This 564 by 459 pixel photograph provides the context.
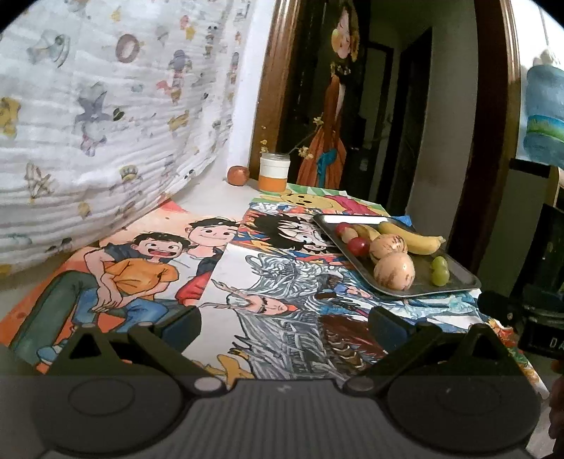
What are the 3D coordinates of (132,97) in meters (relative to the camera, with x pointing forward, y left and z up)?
(0.227, 0.173, 0.167)

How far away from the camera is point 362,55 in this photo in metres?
1.334

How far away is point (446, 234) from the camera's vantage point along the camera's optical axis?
121.3cm

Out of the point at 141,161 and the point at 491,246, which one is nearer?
the point at 141,161

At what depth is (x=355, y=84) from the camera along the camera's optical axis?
1364 millimetres

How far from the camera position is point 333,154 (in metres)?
1.379

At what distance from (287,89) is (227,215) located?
0.527 metres

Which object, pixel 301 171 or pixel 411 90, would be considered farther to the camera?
pixel 411 90

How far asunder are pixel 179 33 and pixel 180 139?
176 mm

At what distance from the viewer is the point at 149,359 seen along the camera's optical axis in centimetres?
7.0

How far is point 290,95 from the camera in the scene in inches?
34.38

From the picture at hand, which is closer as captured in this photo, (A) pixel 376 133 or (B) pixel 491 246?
(B) pixel 491 246

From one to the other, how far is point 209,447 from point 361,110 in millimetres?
2853

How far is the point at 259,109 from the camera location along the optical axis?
2.390 ft

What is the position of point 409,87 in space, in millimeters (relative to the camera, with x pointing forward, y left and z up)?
(2084, -1276, 1598)

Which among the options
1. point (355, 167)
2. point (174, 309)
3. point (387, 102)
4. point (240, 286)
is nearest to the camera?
point (174, 309)

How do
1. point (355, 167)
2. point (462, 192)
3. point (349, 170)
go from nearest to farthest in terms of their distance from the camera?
point (462, 192) < point (349, 170) < point (355, 167)

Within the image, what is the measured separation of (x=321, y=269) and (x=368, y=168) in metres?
2.102

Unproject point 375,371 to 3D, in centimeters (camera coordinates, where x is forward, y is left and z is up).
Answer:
(6.4, -2.6, -3.6)

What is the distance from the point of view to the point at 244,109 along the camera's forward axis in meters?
0.732

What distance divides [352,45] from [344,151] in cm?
68.6

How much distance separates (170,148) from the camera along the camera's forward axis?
0.347 m

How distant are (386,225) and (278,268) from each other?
0.865ft
